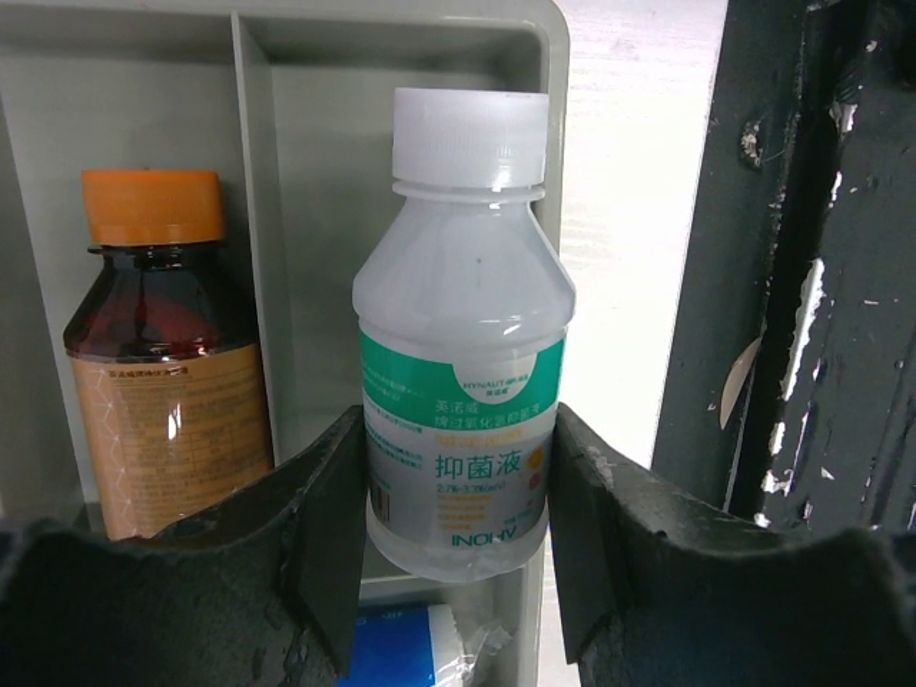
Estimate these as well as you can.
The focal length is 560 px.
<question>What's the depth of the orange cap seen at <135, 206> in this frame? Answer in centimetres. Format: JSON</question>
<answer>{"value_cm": 11.7}</answer>
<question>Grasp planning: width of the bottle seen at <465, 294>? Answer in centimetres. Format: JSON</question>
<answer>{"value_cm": 4.0}</answer>
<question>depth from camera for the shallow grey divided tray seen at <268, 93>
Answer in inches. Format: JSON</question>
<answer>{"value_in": 5.6}</answer>
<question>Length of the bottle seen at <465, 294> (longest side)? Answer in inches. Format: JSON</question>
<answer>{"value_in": 3.9}</answer>
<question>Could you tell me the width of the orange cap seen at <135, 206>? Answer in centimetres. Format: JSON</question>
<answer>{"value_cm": 1.5}</answer>
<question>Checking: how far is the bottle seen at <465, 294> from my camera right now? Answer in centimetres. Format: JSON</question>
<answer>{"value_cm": 9.9}</answer>
